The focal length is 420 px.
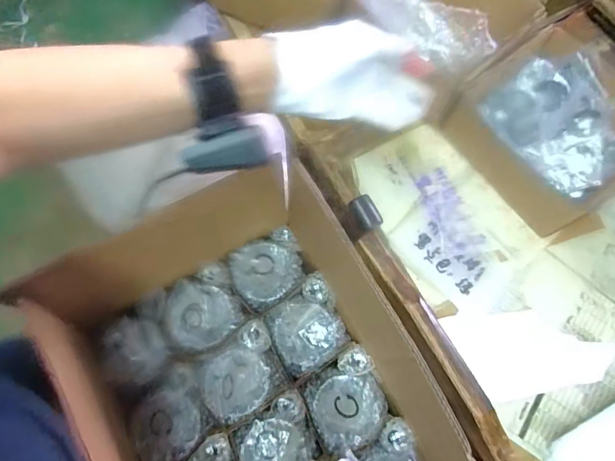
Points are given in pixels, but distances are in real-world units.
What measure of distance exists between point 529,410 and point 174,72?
0.51 m

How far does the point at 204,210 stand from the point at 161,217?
63 millimetres

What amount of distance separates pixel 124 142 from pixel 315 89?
16.5cm

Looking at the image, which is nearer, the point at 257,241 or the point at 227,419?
the point at 227,419

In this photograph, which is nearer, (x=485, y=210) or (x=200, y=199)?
(x=485, y=210)

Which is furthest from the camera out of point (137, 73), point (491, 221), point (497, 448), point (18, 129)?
point (491, 221)

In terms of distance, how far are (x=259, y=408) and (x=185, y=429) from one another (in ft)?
0.34

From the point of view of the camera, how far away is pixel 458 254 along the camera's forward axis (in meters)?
0.52

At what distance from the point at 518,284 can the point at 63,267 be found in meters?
0.58

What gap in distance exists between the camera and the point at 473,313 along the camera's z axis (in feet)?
1.65

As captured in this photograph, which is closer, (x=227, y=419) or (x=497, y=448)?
(x=497, y=448)

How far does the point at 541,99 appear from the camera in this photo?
532 mm

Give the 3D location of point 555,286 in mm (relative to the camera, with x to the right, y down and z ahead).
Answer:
(301, 69, 516)

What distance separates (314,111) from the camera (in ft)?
1.24

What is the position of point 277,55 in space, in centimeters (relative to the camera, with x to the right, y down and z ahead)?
(-2.5, -14.1, 33.9)

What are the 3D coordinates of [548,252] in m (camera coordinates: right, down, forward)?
(0.298, 0.027, 0.526)

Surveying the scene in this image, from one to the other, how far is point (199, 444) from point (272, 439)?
10.0 cm

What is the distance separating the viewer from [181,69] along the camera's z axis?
31.3 centimetres

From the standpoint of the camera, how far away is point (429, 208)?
0.54m

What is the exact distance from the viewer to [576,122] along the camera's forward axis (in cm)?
50.6

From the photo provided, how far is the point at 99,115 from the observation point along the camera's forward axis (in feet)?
0.97

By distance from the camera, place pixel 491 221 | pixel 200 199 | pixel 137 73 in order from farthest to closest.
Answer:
pixel 200 199, pixel 491 221, pixel 137 73

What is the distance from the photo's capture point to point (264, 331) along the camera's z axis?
0.62 meters
